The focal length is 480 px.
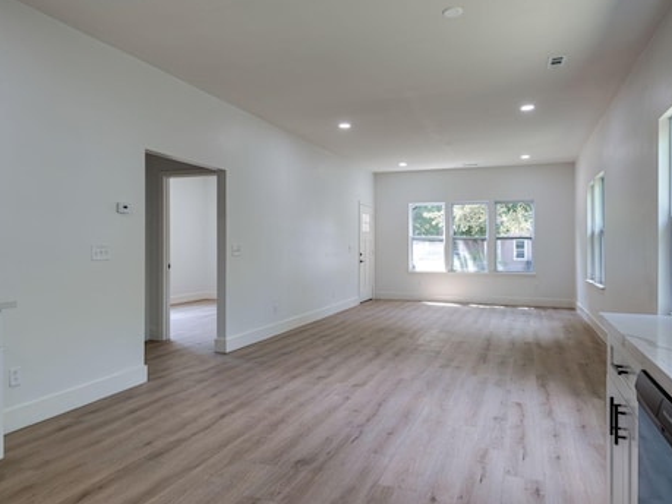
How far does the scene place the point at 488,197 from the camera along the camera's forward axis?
9623 mm

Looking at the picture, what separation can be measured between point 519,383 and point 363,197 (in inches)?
245

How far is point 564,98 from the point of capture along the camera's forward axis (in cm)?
498

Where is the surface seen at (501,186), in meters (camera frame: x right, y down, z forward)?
(3.36, -1.32, 9.53)

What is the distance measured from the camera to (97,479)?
247 centimetres

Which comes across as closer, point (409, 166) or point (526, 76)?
point (526, 76)

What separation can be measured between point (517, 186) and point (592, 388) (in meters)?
6.19

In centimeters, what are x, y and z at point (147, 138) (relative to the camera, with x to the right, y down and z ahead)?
(-164, -99, 415)

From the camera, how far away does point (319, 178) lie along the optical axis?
7.67 meters

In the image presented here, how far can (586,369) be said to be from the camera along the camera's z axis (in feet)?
14.9

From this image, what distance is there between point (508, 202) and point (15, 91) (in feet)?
27.9

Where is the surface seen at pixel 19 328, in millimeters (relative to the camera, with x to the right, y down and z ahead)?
(-2038, 495, 3130)

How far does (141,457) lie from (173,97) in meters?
3.15

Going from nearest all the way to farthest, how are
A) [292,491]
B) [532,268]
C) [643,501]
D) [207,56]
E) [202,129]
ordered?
[643,501], [292,491], [207,56], [202,129], [532,268]

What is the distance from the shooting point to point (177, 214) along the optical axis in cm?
1033

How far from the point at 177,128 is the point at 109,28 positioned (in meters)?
1.16

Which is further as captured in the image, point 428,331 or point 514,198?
point 514,198

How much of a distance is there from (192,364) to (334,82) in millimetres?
3094

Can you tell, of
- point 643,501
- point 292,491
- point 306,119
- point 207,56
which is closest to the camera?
point 643,501

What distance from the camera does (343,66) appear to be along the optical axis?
411 centimetres

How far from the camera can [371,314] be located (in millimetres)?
8245

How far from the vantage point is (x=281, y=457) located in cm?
272

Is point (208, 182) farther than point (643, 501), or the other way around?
point (208, 182)
